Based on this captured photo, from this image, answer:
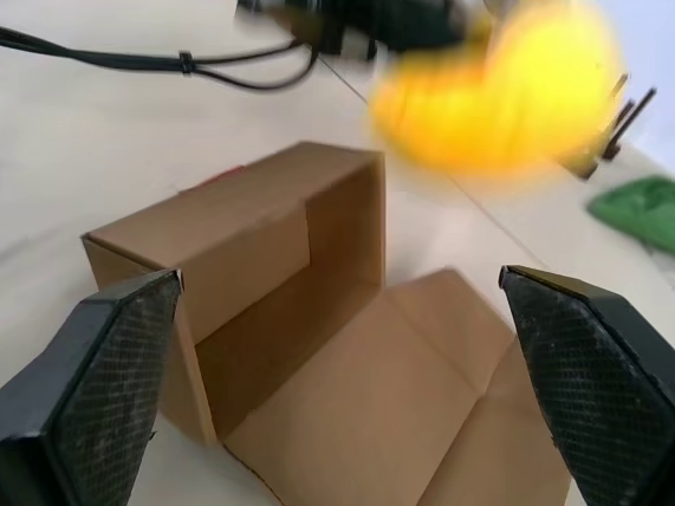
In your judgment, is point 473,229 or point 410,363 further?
point 473,229

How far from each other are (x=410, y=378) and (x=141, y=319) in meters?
0.209

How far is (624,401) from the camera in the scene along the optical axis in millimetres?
65

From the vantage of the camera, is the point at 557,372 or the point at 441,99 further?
the point at 441,99

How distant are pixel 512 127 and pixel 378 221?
13.8 centimetres

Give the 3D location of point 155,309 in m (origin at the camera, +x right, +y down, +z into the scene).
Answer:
(-0.035, 0.011, 0.089)

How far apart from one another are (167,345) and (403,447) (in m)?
0.175

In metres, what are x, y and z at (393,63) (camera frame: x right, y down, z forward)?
(0.024, -0.082, 0.199)

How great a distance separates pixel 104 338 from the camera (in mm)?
67

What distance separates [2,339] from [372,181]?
0.219 m

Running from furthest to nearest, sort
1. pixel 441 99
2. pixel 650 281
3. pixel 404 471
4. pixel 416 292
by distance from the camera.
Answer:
pixel 650 281 > pixel 416 292 > pixel 404 471 > pixel 441 99

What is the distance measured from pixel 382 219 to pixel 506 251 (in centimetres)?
16.1

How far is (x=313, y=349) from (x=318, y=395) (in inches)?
1.16

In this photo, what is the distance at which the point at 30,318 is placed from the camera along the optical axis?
0.834 feet

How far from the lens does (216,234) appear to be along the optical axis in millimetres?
190

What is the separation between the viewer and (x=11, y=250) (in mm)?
281

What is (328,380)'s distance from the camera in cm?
25.3

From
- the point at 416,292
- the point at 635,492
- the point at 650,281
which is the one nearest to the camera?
the point at 635,492

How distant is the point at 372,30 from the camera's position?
0.652 feet

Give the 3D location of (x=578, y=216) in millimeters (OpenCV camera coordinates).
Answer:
(245, -37, 481)

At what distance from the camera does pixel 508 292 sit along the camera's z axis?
0.340 ft

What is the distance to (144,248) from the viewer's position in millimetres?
172
